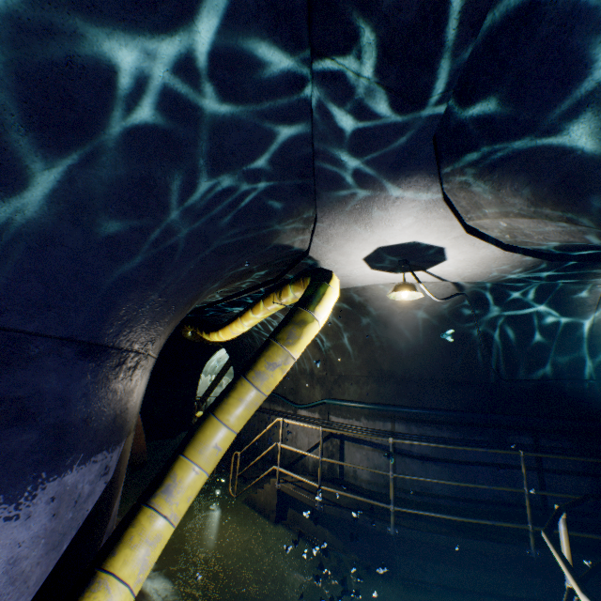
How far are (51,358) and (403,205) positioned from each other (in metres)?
3.10

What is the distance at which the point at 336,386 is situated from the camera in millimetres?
7309

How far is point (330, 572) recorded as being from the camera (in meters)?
4.57

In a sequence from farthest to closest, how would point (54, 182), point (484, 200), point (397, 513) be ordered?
point (397, 513), point (484, 200), point (54, 182)

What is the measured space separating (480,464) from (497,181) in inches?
215

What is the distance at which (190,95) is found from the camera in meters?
1.72

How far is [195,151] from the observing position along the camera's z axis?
6.81 ft

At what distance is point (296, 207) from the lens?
124 inches

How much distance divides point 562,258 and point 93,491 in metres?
5.80

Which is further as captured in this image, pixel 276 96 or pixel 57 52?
pixel 276 96

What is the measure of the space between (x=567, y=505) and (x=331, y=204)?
3191mm

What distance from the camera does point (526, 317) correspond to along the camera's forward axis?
5.45 meters

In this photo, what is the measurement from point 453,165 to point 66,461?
3.79 metres

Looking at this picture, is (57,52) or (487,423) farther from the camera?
(487,423)

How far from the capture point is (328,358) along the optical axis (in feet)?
24.5

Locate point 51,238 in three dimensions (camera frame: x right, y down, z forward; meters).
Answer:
(-1.47, -0.36, 1.77)

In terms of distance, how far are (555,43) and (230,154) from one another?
1942 millimetres

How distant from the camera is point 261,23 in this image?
153cm

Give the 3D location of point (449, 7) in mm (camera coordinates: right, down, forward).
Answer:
(683, -1348, 1380)

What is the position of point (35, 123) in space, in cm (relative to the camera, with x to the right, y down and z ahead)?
(-121, -81, 138)

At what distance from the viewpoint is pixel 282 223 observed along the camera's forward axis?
340cm

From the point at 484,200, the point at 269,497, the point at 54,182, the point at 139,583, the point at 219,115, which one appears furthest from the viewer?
the point at 269,497

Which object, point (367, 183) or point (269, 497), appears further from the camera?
point (269, 497)
